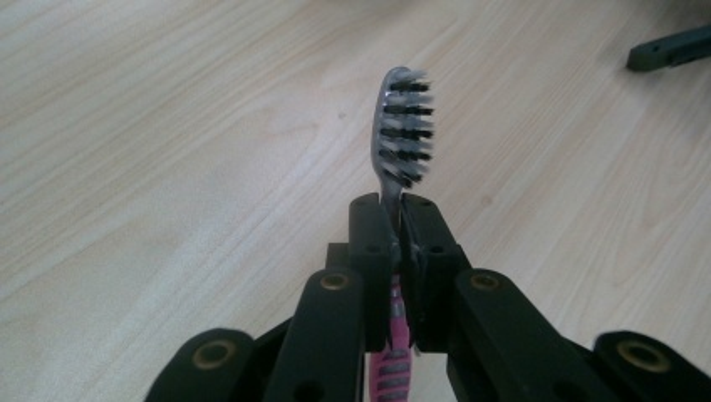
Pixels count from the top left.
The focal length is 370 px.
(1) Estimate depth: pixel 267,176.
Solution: That's 6.5 inches.
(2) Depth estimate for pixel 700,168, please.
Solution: 9.0 inches from the camera.
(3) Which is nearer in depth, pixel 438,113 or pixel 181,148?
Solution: Pixel 181,148 is closer to the camera.
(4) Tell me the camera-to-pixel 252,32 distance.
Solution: About 7.1 inches.
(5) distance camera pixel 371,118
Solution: I'd say 7.3 inches.
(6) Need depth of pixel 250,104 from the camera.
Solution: 6.8 inches, roughly.
